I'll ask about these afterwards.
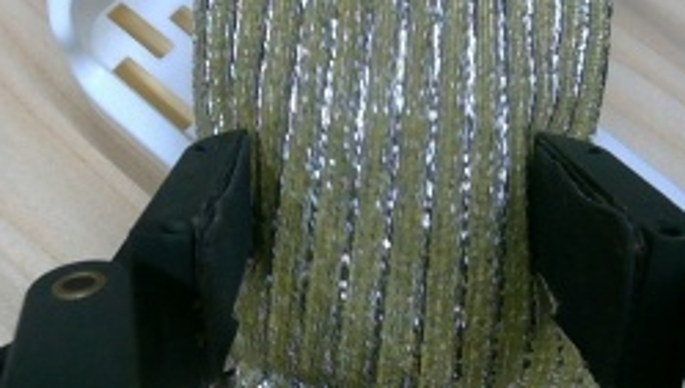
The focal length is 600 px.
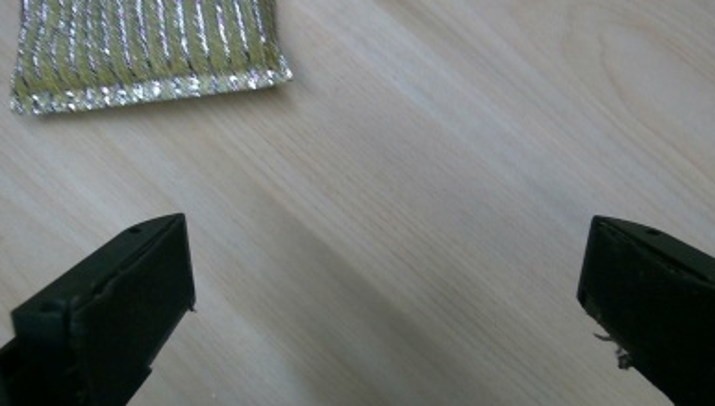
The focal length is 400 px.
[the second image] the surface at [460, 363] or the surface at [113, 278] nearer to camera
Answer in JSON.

{"estimate": "surface at [113, 278]"}

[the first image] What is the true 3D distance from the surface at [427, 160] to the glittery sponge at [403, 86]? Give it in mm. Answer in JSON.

{"estimate_mm": 11}

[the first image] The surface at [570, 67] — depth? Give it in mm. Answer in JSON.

{"estimate_mm": 92}

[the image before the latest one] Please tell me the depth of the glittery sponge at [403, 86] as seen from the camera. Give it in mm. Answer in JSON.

{"estimate_mm": 87}

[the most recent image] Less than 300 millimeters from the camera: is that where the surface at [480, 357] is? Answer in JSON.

{"estimate": true}

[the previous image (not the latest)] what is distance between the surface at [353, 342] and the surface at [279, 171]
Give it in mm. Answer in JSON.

{"estimate_mm": 27}

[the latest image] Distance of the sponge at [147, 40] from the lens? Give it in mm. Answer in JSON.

{"estimate_mm": 133}

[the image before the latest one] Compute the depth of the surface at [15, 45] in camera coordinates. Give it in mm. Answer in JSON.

{"estimate_mm": 145}

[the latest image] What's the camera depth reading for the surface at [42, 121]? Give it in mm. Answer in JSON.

{"estimate_mm": 143}

